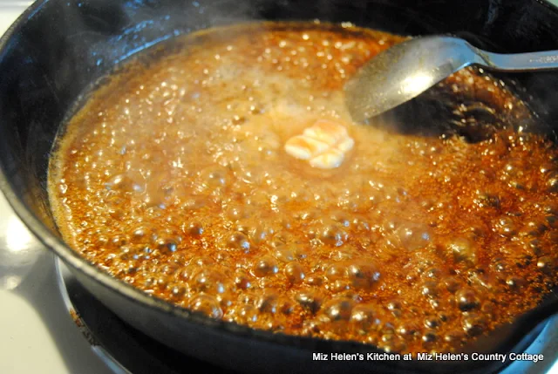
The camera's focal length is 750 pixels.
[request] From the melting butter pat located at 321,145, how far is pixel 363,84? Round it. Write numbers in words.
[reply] five centimetres
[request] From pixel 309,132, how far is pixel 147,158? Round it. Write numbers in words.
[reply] seven centimetres
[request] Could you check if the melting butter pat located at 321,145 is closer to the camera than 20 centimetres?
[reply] no
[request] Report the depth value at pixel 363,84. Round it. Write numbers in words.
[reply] thirty-six centimetres
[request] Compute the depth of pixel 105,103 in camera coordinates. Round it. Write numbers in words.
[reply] thirty-five centimetres
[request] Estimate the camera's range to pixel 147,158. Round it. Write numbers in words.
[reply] thirty-three centimetres
